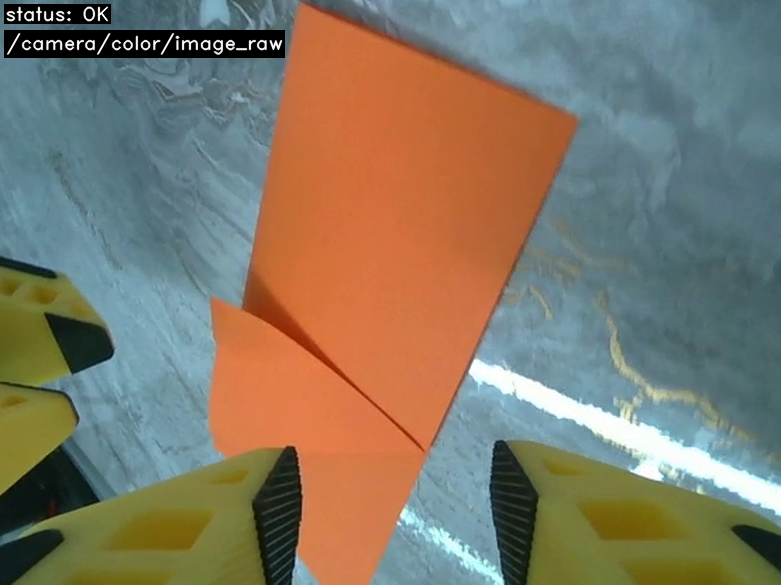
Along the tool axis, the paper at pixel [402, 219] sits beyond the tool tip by 7.2 cm.
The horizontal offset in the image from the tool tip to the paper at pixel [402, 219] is 0.3 cm right.
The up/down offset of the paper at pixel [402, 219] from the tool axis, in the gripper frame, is 1.8 cm up.
